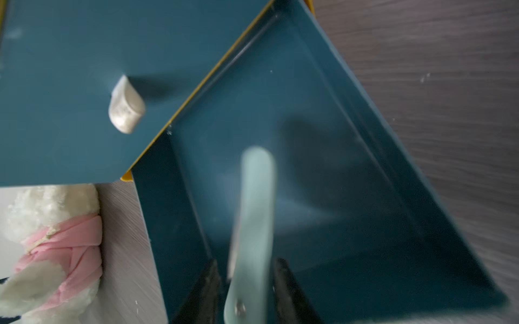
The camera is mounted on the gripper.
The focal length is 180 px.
From the jaws, how far left or right is the open bottom drawer at pixel <365, 168>?
1: 8.0 centimetres left
2: 8.0 centimetres right
2
How far off is the open bottom drawer at pixel <365, 168> from whoever took this picture?
1: 19.0 centimetres
2: 41.1 centimetres
3: 27.9 centimetres
4: 12.9 centimetres
4
Find the gripper-frame vertical offset from the pointing axis to the open bottom drawer at pixel <365, 168>.
1: 2.7 centimetres down
2: 2.7 centimetres up
2
